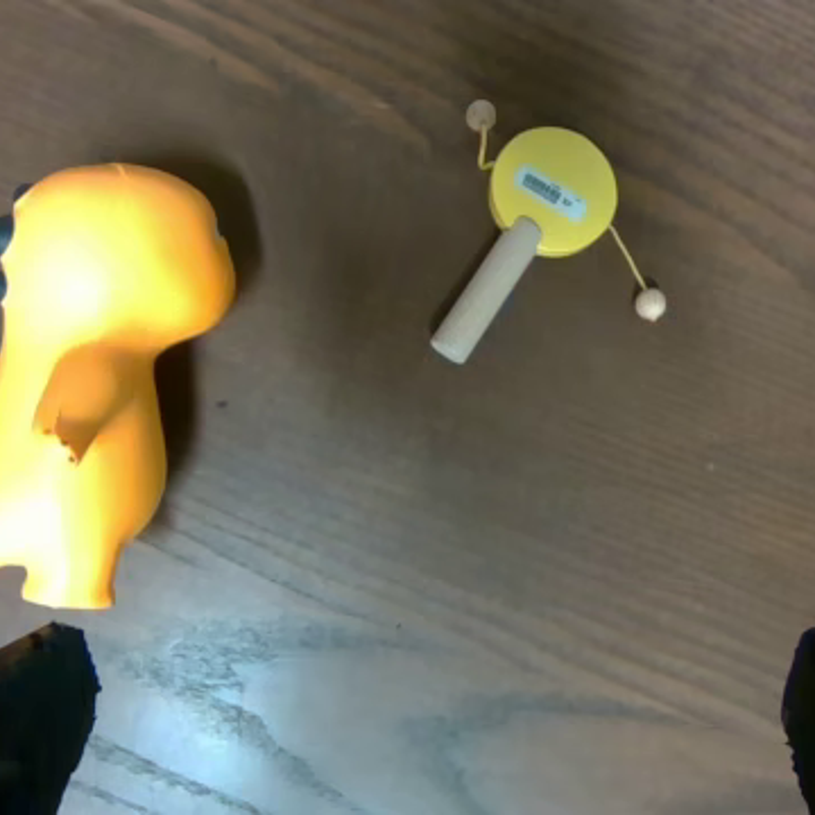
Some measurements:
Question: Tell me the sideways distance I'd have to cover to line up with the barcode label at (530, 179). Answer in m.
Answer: right: 0.04 m

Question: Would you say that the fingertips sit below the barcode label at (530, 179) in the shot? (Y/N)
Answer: Y

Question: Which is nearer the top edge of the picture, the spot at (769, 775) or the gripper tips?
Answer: the gripper tips

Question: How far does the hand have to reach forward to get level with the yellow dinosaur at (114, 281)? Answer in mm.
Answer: 140 mm

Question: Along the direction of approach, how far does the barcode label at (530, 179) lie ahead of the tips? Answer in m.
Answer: 0.22 m

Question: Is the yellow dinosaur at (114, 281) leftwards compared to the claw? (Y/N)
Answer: Y

